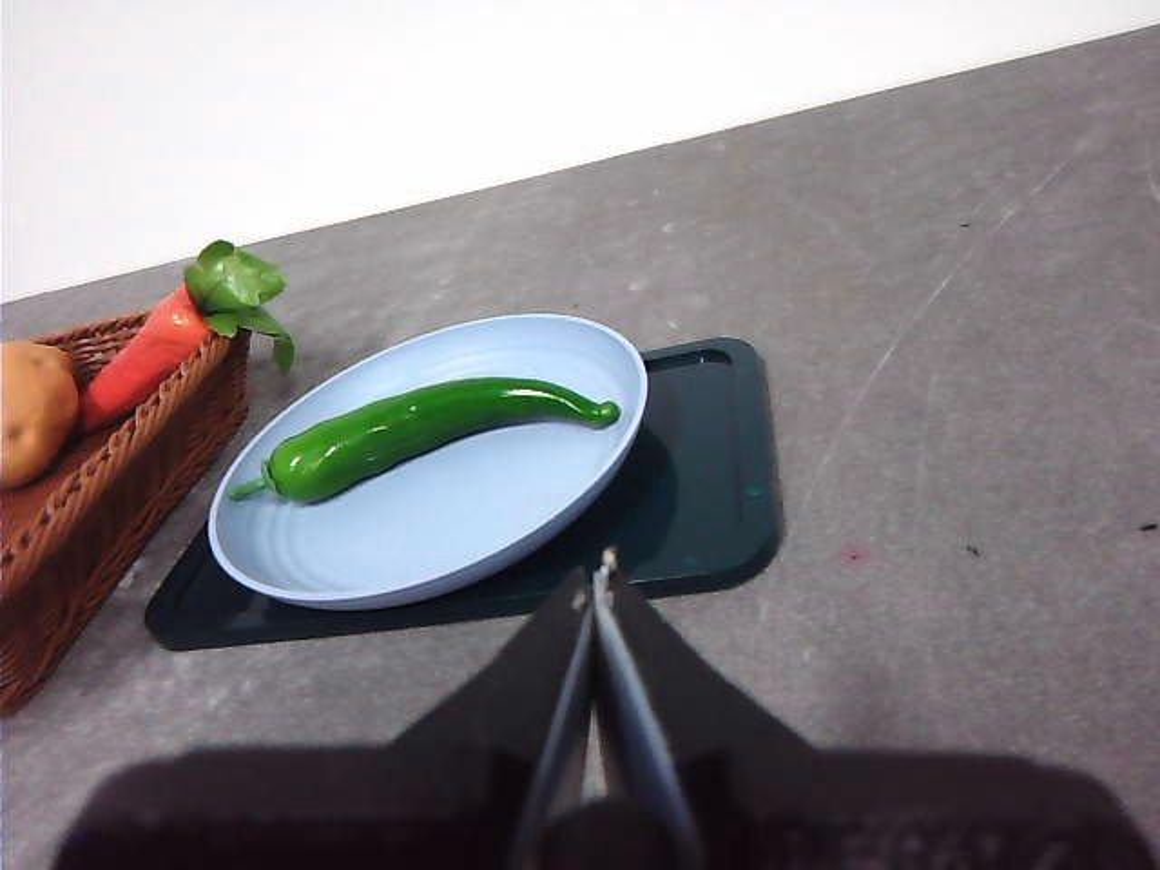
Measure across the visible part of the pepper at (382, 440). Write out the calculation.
True size ≈ 14.6 cm
Edge pixels: (261, 472), (573, 391)
Size in the image = √((573 − 261)² + (472 − 391)²) = 322 px
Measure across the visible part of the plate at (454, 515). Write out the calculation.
True size ≈ 19.0 cm
Edge pixels: (222, 563), (642, 365)
Size in the image = √((642 − 222)² + (563 − 365)²) = 464 px
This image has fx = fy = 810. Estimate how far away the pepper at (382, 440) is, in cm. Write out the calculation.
Distance = focal length × true size ÷ size in the image = 810 × 14.6 ÷ 322 = 36.7 cm
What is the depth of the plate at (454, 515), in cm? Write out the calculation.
Distance = focal length × true size ÷ size in the image = 810 × 19.0 ÷ 464 = 33.2 cm
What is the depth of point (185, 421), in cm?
41.8
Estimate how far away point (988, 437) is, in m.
0.309
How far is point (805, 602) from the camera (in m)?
0.270
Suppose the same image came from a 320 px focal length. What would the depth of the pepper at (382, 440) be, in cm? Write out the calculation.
Distance = focal length × true size ÷ size in the image = 320 × 14.6 ÷ 322 = 14.5 cm
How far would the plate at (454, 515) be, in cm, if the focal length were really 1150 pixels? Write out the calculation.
Distance = focal length × true size ÷ size in the image = 1150 × 19.0 ÷ 464 = 47.1 cm
